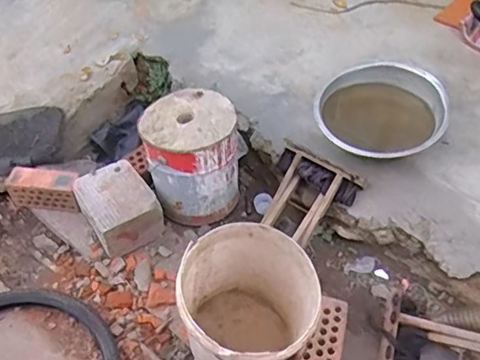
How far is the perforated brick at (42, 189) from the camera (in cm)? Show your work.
Endpoints: (5, 185), (73, 192)
Real size ~ 23.6 cm
Size in the image = sqrt((73 - 5)**2 + (192 - 185)**2) = 68 px
Focal length ~ 520 px
Distance = focal length * real size / size in the image = 520 * 23.6 / 68 = 180.5 cm
